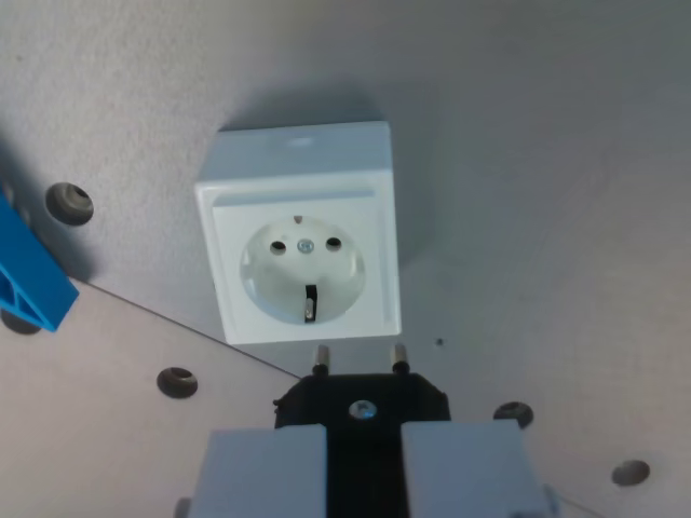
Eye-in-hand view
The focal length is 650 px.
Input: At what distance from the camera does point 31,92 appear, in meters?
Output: Its depth is about 0.228 meters.
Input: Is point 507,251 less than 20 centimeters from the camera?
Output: no
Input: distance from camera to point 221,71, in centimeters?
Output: About 22.4 centimeters from the camera.
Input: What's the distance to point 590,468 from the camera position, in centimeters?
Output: 31.2 centimeters from the camera.
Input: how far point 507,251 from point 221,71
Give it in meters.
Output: The distance is about 0.126 meters.
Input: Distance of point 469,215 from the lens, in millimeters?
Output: About 249 millimeters.
